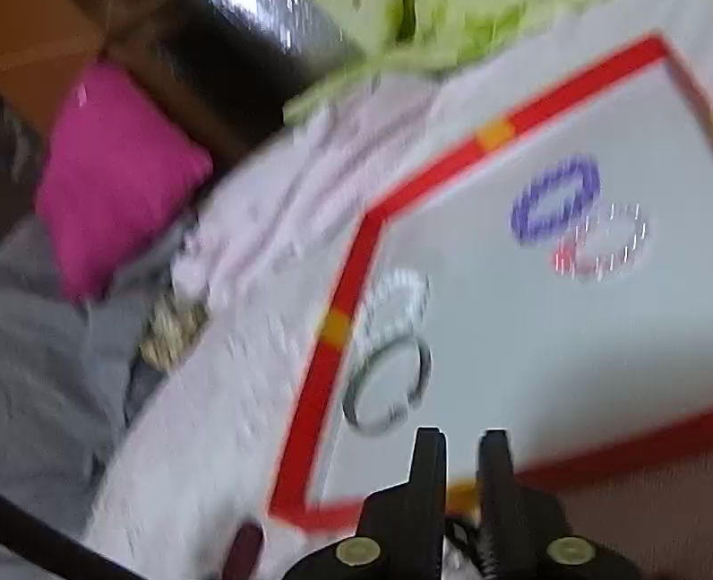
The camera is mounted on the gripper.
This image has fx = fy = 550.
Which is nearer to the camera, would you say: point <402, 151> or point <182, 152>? point <402, 151>
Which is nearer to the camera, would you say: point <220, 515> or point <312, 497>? point <312, 497>
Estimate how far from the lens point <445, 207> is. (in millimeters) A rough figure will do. 397
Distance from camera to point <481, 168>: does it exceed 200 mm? yes
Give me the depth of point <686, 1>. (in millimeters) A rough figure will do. 354
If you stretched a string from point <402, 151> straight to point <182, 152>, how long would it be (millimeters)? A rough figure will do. 451
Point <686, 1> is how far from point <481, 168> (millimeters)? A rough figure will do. 239
